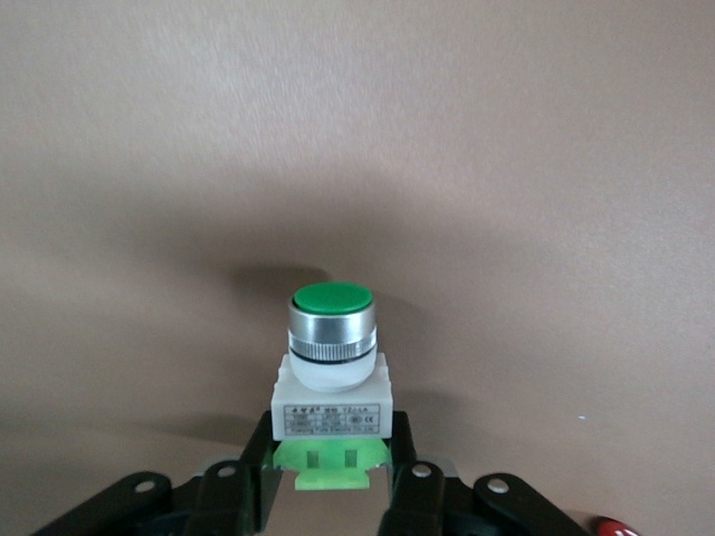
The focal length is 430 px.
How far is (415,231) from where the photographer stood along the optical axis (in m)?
0.149

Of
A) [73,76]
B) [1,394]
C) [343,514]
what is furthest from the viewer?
[343,514]

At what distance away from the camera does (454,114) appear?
0.141m

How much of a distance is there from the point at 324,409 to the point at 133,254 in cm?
7.8

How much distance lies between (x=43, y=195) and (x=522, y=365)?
0.175 metres

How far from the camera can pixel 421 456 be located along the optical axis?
161 millimetres

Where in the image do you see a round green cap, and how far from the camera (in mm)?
[333,298], 128 mm

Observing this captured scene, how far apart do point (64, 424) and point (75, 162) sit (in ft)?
0.297

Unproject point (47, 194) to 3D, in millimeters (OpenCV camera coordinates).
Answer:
(-96, -24, 131)

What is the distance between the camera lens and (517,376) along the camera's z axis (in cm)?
16.9

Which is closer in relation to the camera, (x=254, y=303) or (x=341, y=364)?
(x=341, y=364)

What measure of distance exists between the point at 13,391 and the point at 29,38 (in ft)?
0.363

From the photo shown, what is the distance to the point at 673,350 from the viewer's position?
176mm

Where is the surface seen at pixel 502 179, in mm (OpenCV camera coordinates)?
(48, -32, 148)

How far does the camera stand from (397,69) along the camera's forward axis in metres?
0.135

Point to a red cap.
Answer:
(616,526)

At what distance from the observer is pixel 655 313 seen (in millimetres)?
170

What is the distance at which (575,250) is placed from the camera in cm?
15.9

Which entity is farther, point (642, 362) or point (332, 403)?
point (642, 362)
